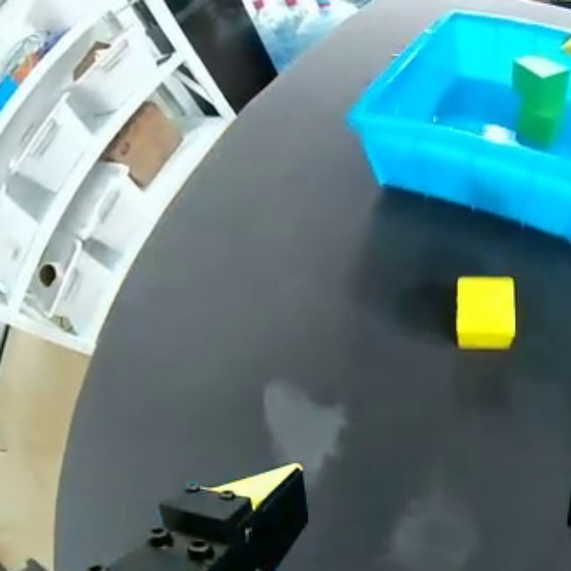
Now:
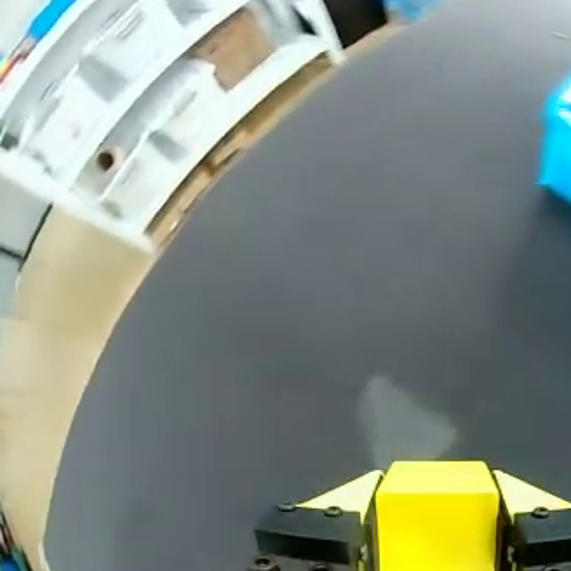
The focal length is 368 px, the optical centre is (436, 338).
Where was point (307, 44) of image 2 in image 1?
[211, 126]
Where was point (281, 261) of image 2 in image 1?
[187, 312]
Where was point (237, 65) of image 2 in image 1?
[149, 161]
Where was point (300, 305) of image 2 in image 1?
[206, 343]
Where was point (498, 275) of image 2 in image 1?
[355, 271]
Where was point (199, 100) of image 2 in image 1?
[121, 201]
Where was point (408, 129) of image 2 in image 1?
[270, 177]
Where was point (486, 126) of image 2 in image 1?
[332, 154]
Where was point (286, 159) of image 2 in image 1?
[181, 229]
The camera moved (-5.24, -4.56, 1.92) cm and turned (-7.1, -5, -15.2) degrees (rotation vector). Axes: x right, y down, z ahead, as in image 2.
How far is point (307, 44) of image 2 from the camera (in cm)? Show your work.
In image 1: (211, 126)
Lens distortion: too large to triangulate
Depth by eye ≈ 102.1 cm
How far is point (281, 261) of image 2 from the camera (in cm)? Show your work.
In image 1: (187, 312)
Lens distortion: too large to triangulate
Depth by eye ≈ 22.7 cm
